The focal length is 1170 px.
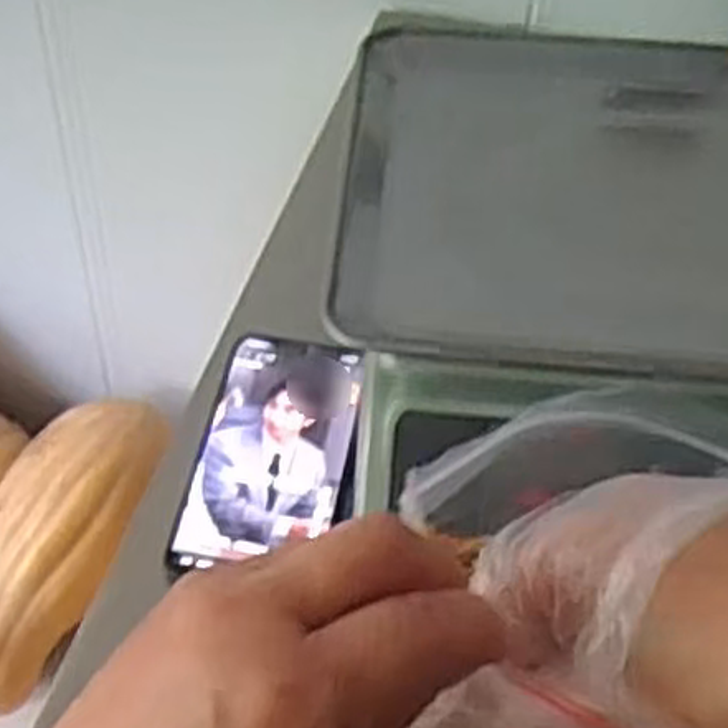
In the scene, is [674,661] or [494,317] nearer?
[674,661]

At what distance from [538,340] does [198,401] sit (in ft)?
0.646

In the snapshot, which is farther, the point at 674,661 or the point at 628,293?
the point at 628,293

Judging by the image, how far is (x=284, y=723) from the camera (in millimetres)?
229

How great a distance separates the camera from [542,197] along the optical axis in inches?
23.29

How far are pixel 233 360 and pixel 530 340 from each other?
0.605 ft

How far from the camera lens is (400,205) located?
566 mm

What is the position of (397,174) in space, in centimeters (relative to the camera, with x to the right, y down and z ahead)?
(1.5, -9.2, 58.0)

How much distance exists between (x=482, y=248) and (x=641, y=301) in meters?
0.076

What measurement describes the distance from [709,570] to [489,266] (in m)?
0.306

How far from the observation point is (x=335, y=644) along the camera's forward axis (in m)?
0.238

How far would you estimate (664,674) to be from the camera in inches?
10.41

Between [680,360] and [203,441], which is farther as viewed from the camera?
[203,441]

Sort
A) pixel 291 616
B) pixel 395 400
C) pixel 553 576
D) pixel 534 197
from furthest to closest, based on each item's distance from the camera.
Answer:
pixel 534 197
pixel 395 400
pixel 553 576
pixel 291 616

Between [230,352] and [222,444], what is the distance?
71 mm

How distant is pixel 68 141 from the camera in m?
1.062

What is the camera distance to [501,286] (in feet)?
1.810

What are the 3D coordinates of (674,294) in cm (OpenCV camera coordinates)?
(14.2, -3.1, 55.8)

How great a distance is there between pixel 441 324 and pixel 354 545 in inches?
11.37

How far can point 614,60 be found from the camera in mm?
681

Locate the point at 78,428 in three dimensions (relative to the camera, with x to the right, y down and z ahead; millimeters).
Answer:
(-296, 66, 1194)

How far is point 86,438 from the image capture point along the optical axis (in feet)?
3.877

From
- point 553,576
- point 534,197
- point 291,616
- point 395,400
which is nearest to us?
point 291,616
